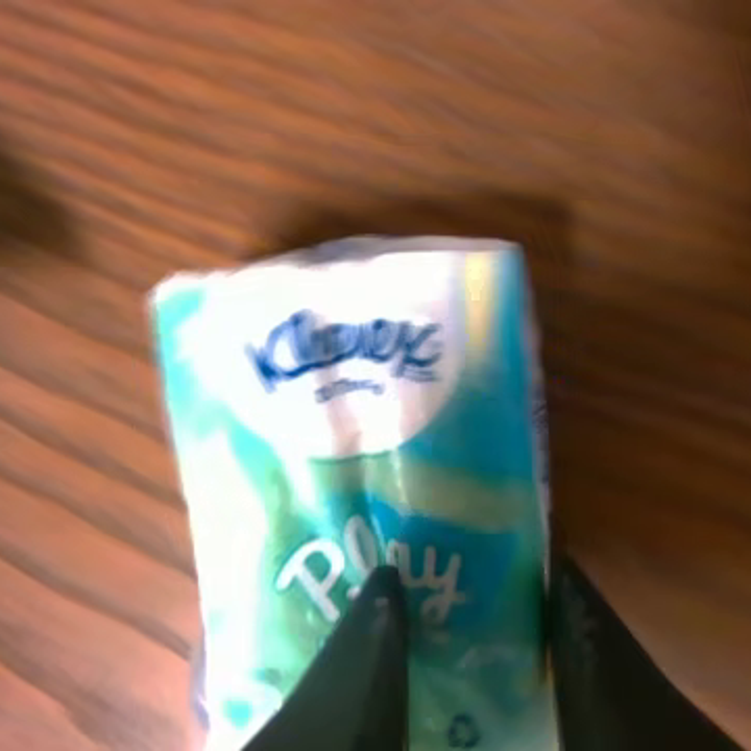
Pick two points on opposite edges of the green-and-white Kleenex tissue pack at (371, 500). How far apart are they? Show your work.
Physical span ≈ 5.1 cm
Edges: (190, 517), (547, 485)
Span in the image = √((547 − 190)² + (517 − 485)²) = 358 px
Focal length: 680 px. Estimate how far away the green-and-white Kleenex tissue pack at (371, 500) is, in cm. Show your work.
Depth = focal length × physical span / span in the image = 680 × 5.1 / 358 = 9.7 cm
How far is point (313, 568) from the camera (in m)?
0.092
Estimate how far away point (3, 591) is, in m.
0.128
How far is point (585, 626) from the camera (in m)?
0.072
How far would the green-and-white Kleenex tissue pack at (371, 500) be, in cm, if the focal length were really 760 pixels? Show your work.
Depth = focal length × physical span / span in the image = 760 × 5.1 / 358 = 10.8 cm
